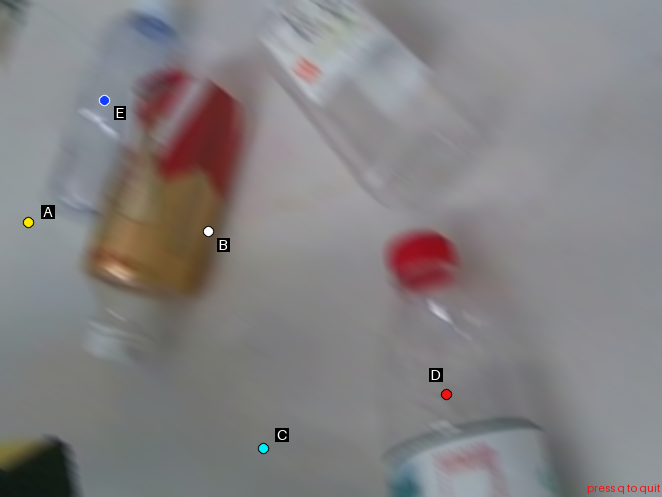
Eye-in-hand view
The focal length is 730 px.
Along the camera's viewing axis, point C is 0.408 metres out.
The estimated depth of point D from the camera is 0.302 metres.
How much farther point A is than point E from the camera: 0.098 metres.
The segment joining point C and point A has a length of 0.335 metres.
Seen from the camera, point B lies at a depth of 0.480 metres.
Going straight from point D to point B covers 0.230 metres.
